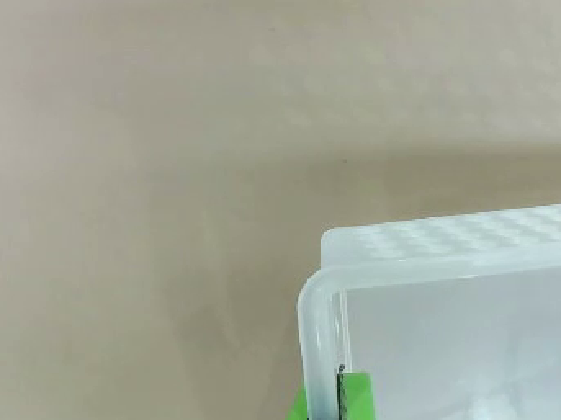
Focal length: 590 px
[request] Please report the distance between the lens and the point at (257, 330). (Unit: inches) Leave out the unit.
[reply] 9.1
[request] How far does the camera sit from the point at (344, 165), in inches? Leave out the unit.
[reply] 8.3
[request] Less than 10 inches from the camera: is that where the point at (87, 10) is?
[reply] yes
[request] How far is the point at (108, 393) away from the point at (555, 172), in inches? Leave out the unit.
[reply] 8.1
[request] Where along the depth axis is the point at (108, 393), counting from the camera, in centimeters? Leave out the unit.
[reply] 24.4
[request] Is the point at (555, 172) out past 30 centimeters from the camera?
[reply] no
